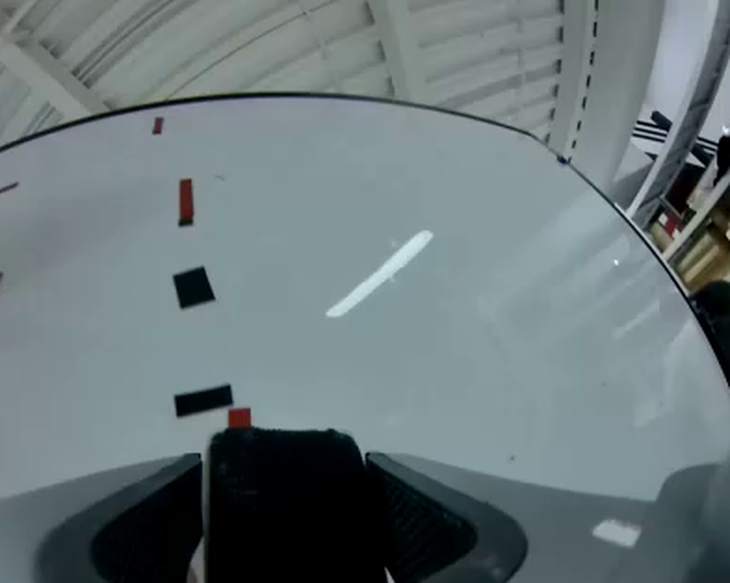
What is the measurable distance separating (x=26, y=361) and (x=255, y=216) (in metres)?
0.188

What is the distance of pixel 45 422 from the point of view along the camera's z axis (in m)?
0.071

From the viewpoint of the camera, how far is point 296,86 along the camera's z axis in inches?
56.46

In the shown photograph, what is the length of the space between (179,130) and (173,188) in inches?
5.58

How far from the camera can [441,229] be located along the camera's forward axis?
0.262 m

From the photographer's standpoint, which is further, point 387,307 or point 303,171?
point 303,171

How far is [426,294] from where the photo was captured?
203mm

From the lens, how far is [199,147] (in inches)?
10.05

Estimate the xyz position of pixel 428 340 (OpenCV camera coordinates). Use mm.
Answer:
(40, 30, 178)

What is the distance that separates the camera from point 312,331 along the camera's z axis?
0.157 meters

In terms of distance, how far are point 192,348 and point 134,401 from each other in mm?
42

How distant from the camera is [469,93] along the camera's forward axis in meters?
1.919

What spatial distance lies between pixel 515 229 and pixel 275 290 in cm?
27.5

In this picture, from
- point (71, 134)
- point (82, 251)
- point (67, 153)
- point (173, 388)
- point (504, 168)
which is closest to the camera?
point (173, 388)

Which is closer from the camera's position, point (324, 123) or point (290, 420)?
point (290, 420)

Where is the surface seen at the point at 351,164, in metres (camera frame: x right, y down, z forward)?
(-0.010, -0.138, 0.298)

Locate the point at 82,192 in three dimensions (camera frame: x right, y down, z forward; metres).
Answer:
(-0.255, -0.106, 0.173)

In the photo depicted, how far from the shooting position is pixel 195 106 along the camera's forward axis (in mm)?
331

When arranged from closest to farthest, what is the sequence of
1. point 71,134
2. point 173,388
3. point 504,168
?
point 173,388 < point 71,134 < point 504,168

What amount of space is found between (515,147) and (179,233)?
650 millimetres

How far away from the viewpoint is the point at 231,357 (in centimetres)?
13.1

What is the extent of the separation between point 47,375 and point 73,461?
0.054m

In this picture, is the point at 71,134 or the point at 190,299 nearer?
the point at 190,299
